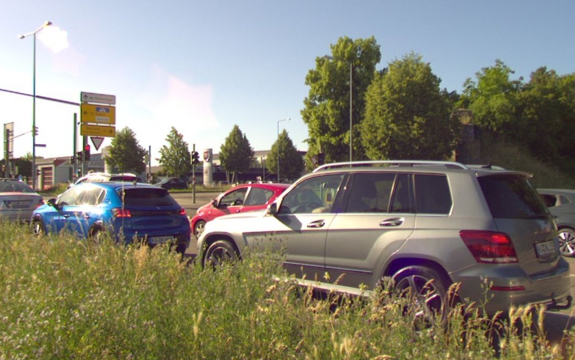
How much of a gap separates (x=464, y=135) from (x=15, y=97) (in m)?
23.2

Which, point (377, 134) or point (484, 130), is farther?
point (484, 130)

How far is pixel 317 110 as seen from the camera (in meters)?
45.6

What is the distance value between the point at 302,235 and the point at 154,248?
407 centimetres

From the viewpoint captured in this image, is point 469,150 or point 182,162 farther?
point 182,162

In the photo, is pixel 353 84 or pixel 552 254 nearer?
pixel 552 254

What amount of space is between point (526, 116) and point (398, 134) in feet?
53.6

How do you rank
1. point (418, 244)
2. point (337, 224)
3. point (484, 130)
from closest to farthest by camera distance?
point (418, 244) < point (337, 224) < point (484, 130)

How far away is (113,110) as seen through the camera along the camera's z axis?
2891cm

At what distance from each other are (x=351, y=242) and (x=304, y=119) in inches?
1617

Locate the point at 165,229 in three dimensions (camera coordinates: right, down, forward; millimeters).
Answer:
(-2163, 845, 9430)

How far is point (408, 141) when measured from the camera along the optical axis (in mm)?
26316

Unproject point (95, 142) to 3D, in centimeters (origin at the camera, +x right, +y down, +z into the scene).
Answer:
(-1030, -194, 2822)

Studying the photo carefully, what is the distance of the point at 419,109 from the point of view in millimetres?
26198

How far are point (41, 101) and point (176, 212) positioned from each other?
20.2m

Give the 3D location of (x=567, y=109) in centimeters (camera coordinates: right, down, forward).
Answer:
(2112, -521, 4209)

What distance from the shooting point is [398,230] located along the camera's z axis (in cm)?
524

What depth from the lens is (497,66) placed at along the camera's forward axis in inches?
1823

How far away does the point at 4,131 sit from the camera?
5031 cm

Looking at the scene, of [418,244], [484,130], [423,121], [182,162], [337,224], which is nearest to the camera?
[418,244]

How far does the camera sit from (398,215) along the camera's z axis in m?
5.35

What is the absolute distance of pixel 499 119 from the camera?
35.5 metres

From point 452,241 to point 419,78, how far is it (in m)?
23.2
